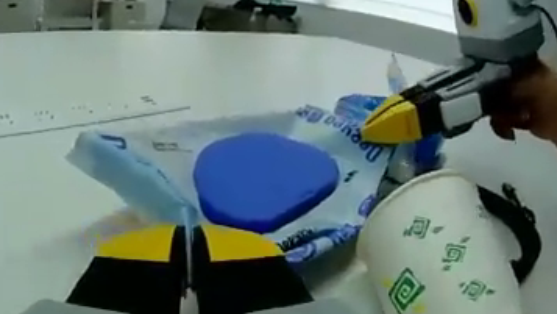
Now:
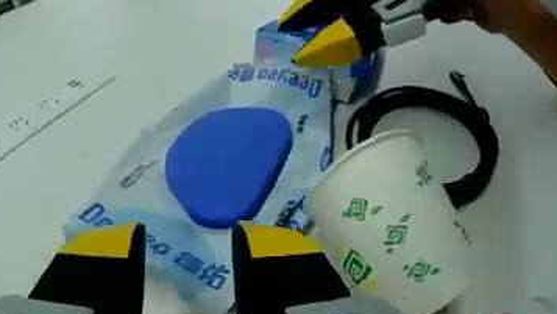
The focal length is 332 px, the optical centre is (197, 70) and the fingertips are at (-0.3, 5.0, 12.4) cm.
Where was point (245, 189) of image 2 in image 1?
[271, 206]
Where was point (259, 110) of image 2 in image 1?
[312, 148]
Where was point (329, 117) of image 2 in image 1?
[378, 182]
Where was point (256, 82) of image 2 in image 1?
[321, 125]
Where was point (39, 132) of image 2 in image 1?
[100, 122]
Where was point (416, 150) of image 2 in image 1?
[475, 193]
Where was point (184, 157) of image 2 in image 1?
[220, 158]
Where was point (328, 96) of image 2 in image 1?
[384, 166]
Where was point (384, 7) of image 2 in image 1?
[446, 90]
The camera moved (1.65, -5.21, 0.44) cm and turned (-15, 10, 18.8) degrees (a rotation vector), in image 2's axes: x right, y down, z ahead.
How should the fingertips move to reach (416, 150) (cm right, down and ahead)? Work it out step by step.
Same point in image 1: (475, 193)
Lens distortion: significant, but it mostly cancels in the depth
Without the rotation = (475, 193) rotated by (15, -10, -18.8) degrees = (391, 21)
Disparity in y = 21 − 150 = -129 px
Pixels from centre = 21 − 70 = -49 px
Depth = (focal length × move down − pixels from centre × move ahead) / disparity = (332 × (-5.21) − (-49) × 0.44) / (-129) = (-1729.72 − (-21.56)) / (-129) = -1708.16 / (-129) = 13.2 cm
Right of the camera ≈ 10.7 cm
Down from the camera ≈ 3.9 cm
Offset = (right, down, depth) − fingertips = (10.7, 3.9, 13.2) − (-0.3, 5.0, 12.4) = (11.0, -1.1, 0.8) cm
Would the fingertips close on that exact spot? no
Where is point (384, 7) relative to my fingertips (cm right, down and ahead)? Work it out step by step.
Same point in image 1: (446, 90)
Lens distortion: too large to triangulate
Depth ≈ 20.0 cm
Right of the camera ≈ 12.9 cm
Down from the camera ≈ -4.4 cm
Offset = (right, down, depth) − fingertips = (12.9, -4.4, 20.0) − (-0.3, 5.0, 12.4) = (13.2, -9.4, 7.6) cm
Would the fingertips close on that exact spot? no
